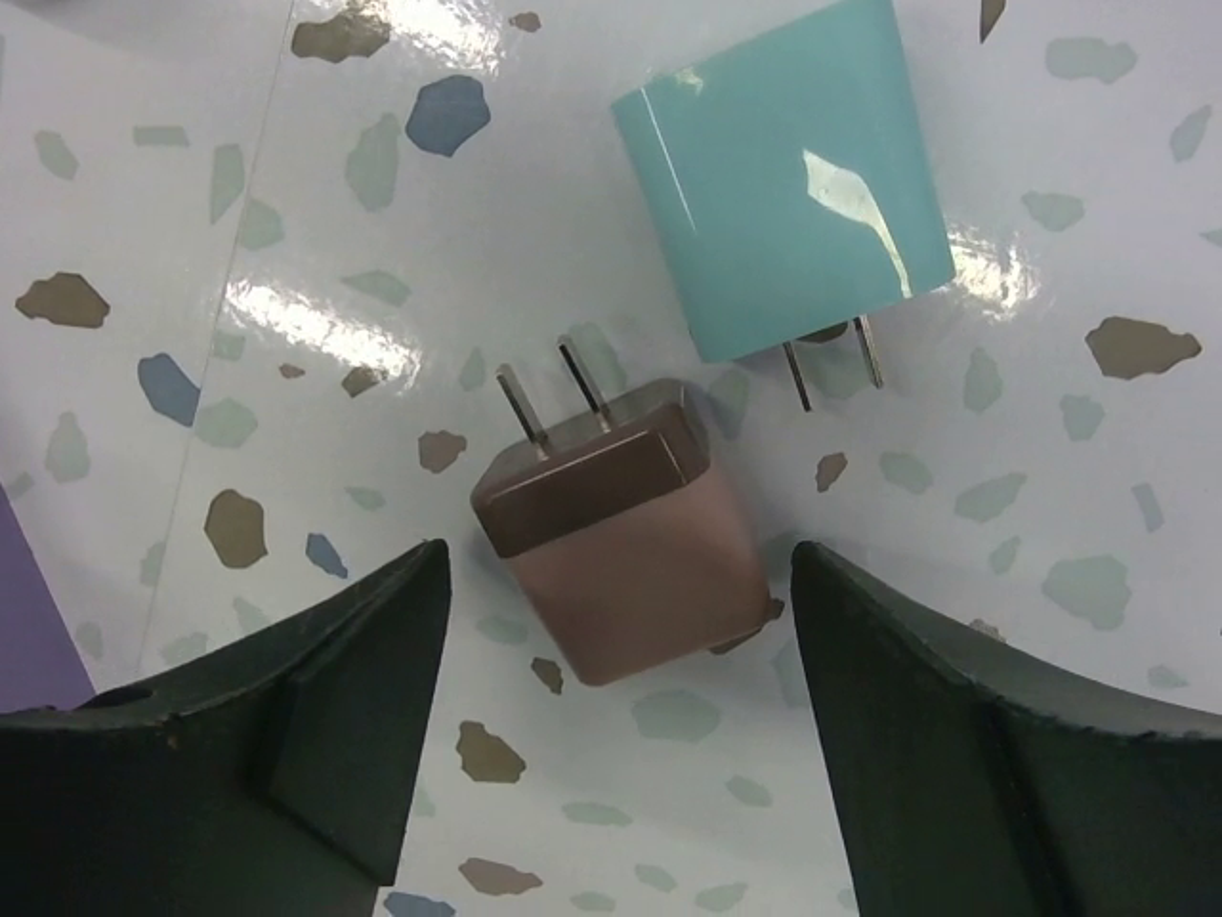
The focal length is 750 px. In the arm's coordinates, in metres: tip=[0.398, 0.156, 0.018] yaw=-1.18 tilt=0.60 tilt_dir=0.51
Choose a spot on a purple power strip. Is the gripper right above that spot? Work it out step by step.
Purple power strip: at (41, 663)
Spot straight below the gripper: (619, 560)
Error right in the image ~ -0.137 m
Error up in the image ~ -0.033 m
Image right, in the arm's axes = (cos(yaw), sin(yaw)) = (cos(-1.18), sin(-1.18)) = (0.381, -0.925)
Image up, in the arm's axes = (-sin(yaw), cos(yaw)) = (0.925, 0.381)
Move = error right * image right + error up * image up = -0.137 * (0.381, -0.925) + (-0.033) * (0.925, 0.381) = (-0.083, 0.114) m
Target = tip + move = (0.398, 0.156) + (-0.083, 0.114) = (0.315, 0.270) m
Length of the move = sqrt((-0.083)**2 + 0.114**2) = 0.141 m
Lined up (within 0.02 m)? 0.141 >= 0.02, so no
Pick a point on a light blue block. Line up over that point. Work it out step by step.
Light blue block: at (778, 151)
Spot straight below the gripper: (619, 560)
Error right in the image ~ 0.024 m
Error up in the image ~ 0.072 m
Image right, in the arm's axes = (cos(yaw), sin(yaw)) = (cos(-1.18), sin(-1.18)) = (0.381, -0.925)
Image up, in the arm's axes = (-sin(yaw), cos(yaw)) = (0.925, 0.381)
Move = error right * image right + error up * image up = 0.024 * (0.381, -0.925) + 0.072 * (0.925, 0.381) = (0.076, 0.005) m
Target = tip + move = (0.398, 0.156) + (0.076, 0.005) = (0.474, 0.161) m
Length of the move = sqrt(0.076**2 + 0.005**2) = 0.076 m
Lined up to begin with (within 0.02 m)? 0.076 >= 0.02, so no
